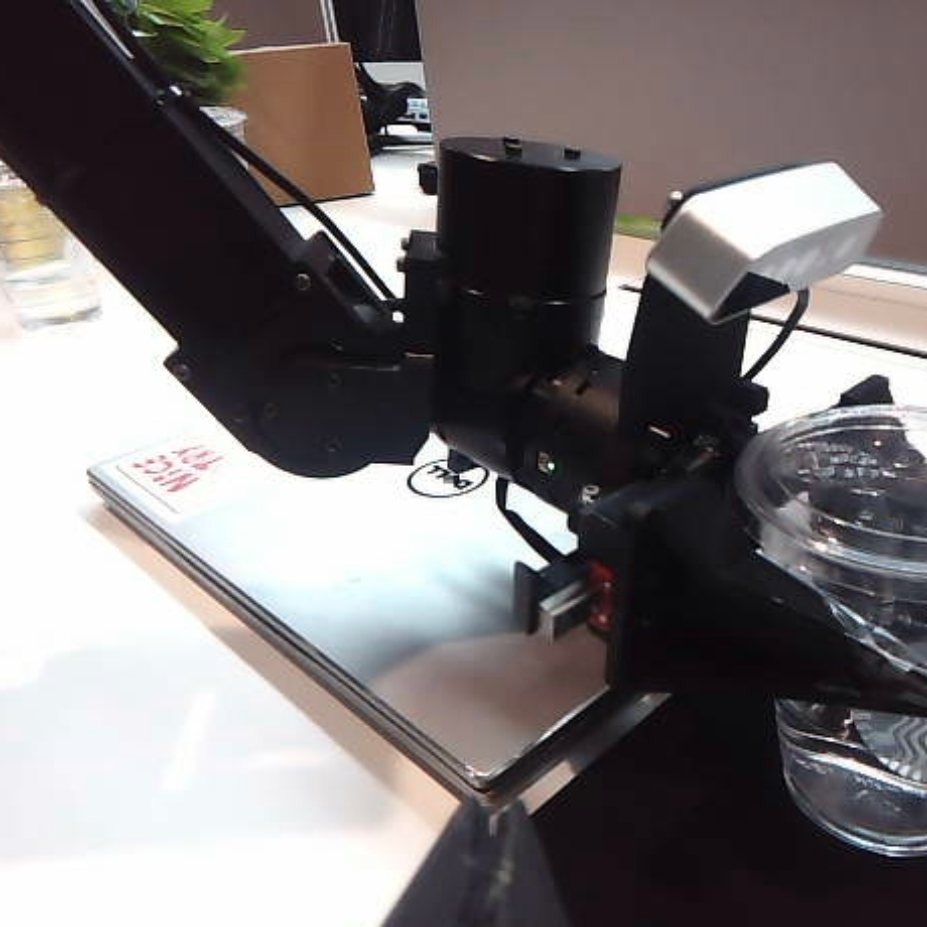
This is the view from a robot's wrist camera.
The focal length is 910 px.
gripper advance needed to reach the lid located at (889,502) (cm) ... 12.7
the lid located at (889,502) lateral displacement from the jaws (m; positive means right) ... 0.081
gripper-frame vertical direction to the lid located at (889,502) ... down
